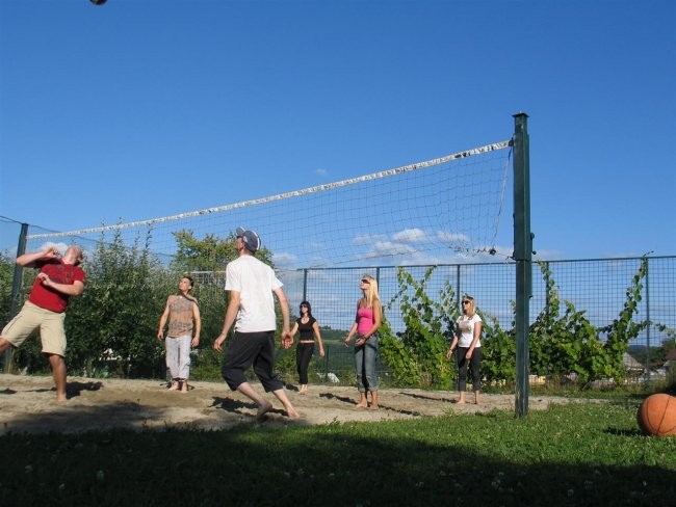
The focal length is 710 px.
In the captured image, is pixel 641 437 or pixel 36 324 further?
pixel 36 324

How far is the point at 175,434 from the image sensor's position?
5.98m

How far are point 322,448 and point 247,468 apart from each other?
937 mm

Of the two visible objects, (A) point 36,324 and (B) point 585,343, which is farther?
(B) point 585,343

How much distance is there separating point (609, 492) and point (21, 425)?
5.15 m

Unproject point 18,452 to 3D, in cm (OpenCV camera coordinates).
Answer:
(-228, 142, 504)

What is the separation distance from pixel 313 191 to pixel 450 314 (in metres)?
5.21

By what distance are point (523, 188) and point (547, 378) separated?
22.8ft

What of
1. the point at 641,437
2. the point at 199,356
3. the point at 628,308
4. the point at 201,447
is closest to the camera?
the point at 201,447

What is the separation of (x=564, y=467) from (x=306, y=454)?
1.87 meters

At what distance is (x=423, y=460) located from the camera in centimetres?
520

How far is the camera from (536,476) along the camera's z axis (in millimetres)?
4766

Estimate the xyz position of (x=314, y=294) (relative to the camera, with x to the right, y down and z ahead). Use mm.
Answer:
(-539, 946, 16297)

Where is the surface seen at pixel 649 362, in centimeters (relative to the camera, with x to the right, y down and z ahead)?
(589, 206, 1338)

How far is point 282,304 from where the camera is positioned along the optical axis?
7539 millimetres

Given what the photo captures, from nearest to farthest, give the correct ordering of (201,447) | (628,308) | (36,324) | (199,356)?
(201,447) → (36,324) → (628,308) → (199,356)

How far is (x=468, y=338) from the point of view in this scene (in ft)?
37.3

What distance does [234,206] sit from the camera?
489 inches

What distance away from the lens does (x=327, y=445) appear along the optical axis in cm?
570

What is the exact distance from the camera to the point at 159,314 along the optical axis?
49.3 ft

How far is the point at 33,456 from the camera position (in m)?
4.94

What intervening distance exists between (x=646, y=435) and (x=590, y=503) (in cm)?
305

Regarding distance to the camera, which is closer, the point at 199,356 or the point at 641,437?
the point at 641,437
